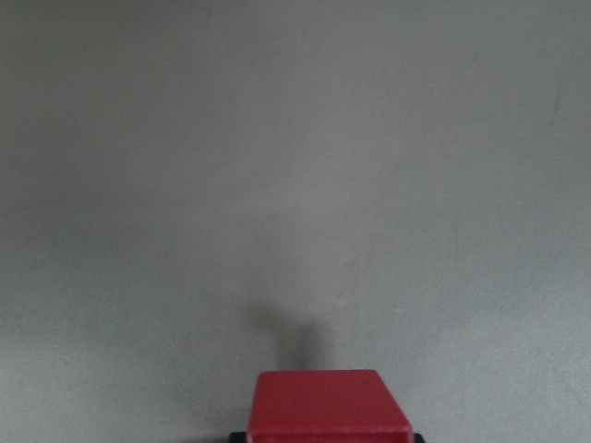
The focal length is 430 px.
**Question:** the depth at the point at (493, 365)? Don't use digits.
**Answer:** Twenty-one centimetres.

**Question:** How far is it from the point at (168, 387) over to the point at (84, 324)? Don't use digits.
**Answer:** Five centimetres.

**Question:** Is the point at (168, 387) nearer than 49 centimetres to the camera or not? Return a boolean.
**Answer:** True

